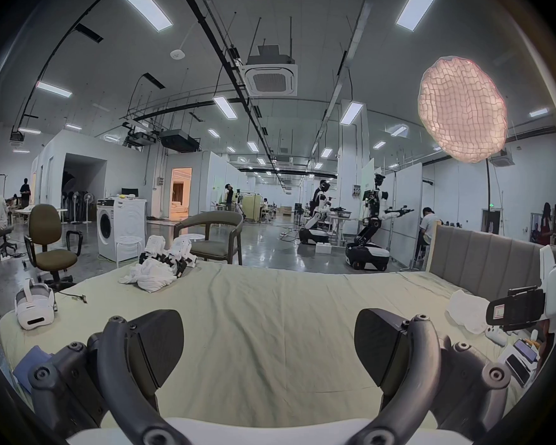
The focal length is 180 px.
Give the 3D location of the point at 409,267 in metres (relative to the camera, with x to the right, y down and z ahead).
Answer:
(2.182, 0.716, 2.387)

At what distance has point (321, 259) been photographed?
3.113 m

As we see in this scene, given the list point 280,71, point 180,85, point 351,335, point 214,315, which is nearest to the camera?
point 351,335

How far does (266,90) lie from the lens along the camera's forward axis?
3.037 meters

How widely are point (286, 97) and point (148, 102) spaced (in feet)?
18.371

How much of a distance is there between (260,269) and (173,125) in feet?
25.371

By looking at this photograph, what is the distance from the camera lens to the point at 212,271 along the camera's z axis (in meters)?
0.913

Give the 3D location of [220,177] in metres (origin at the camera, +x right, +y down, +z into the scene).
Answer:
(-2.488, -1.969, 7.380)

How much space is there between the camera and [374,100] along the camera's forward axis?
4765mm

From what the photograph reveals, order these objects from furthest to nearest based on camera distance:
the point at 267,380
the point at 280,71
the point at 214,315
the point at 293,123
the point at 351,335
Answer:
the point at 293,123 > the point at 280,71 > the point at 214,315 > the point at 351,335 > the point at 267,380

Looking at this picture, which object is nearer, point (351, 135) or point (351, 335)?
point (351, 335)

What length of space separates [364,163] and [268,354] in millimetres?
6578

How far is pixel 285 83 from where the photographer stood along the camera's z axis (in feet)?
9.096

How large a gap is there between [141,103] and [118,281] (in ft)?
27.764

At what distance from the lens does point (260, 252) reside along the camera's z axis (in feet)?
11.079

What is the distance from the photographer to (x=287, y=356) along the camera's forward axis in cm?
37.0

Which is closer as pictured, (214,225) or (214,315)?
(214,315)

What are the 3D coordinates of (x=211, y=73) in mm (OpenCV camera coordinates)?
(-1921, -4497, 3898)

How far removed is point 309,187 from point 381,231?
4.726 metres

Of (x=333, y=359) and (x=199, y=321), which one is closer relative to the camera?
(x=333, y=359)

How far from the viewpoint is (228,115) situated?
439.0cm

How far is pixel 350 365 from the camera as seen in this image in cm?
32.9

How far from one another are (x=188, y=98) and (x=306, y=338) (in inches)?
292.41
